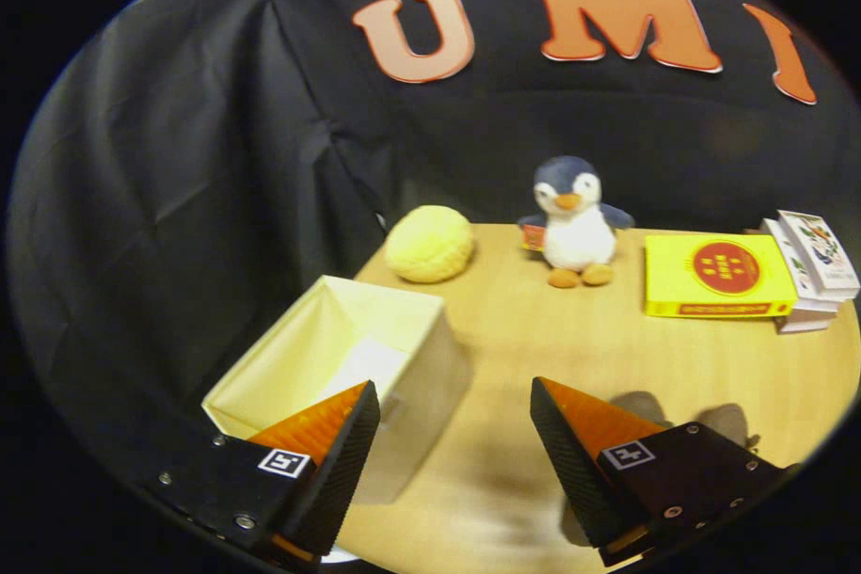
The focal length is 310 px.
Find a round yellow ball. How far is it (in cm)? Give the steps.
Location: (429, 243)
Opposite edges: (384, 244), (475, 244)
Size in pixels = 475 - 384 = 91 px
Real size ≈ 16.0 cm
Distance = focal length * real size / size in pixels = 310 * 16.0 / 91 = 54.5 cm
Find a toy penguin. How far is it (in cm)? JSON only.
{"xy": [575, 219], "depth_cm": 43.7}
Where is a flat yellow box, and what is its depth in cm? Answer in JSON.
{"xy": [716, 278], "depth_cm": 33.0}
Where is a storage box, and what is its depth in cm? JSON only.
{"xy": [415, 360], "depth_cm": 25.7}
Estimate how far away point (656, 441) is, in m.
0.06
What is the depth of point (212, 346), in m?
0.61
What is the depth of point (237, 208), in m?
0.69
